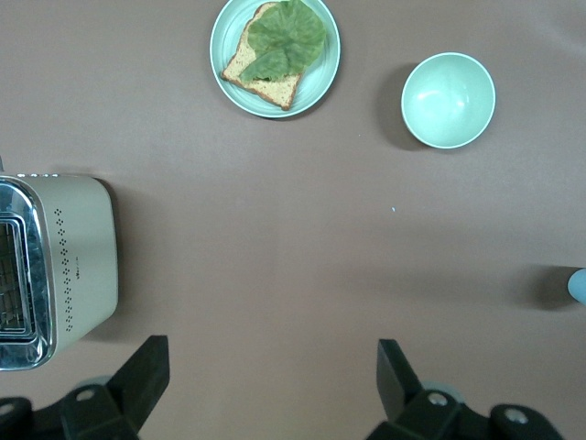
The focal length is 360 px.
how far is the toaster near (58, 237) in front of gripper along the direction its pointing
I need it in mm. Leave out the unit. 295
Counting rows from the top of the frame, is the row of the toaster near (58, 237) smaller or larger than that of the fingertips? Smaller
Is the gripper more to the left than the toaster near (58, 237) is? No
